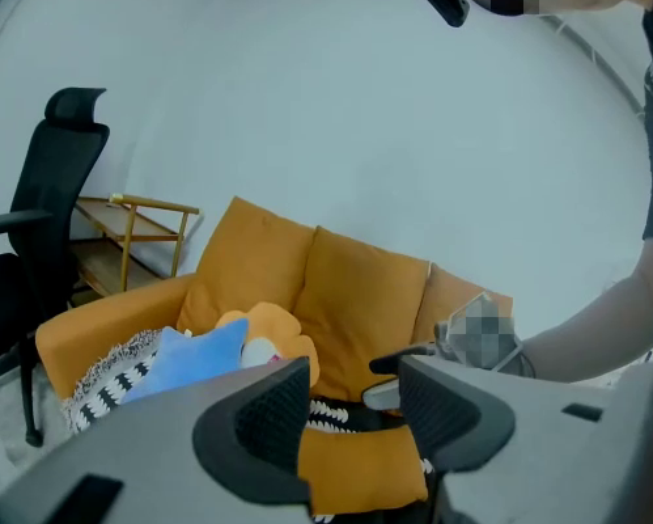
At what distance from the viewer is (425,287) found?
1.905 feet

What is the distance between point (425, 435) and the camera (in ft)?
0.24

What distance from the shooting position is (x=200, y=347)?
14.54 inches

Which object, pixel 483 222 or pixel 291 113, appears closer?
pixel 483 222

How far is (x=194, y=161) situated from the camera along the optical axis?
2.465 feet

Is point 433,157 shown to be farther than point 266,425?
Yes

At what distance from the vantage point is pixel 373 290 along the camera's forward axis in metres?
0.54

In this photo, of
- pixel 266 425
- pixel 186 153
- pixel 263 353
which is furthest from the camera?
pixel 186 153

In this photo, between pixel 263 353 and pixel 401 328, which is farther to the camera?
pixel 401 328

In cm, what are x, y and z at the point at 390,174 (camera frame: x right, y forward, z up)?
(21.5, 62.5, 30.2)

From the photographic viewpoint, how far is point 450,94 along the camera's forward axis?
1.745 ft

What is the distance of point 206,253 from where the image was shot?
616 millimetres

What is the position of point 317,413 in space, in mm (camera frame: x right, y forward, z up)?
(-33, 438, -387)

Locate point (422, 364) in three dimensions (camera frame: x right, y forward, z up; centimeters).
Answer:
(4.9, 9.0, -5.5)

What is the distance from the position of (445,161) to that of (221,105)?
951 millimetres

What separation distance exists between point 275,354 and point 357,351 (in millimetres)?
216

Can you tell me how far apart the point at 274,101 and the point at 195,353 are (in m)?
0.87

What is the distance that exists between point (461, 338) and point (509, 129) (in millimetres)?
905

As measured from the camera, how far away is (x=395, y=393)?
18.0 cm

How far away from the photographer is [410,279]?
0.56 metres

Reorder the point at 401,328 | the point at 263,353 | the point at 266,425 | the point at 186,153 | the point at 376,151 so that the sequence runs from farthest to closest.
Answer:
the point at 186,153, the point at 376,151, the point at 401,328, the point at 263,353, the point at 266,425

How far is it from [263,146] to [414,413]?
2.800 feet

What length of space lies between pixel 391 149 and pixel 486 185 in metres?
0.37
